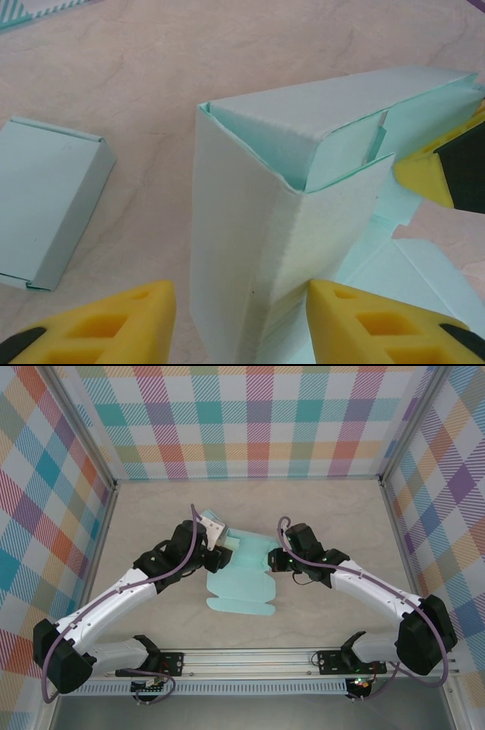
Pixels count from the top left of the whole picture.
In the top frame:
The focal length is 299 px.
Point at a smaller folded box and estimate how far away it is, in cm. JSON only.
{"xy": [52, 205], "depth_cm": 27.4}
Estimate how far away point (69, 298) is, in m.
0.28
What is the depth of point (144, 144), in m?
0.35
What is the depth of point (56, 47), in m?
0.41
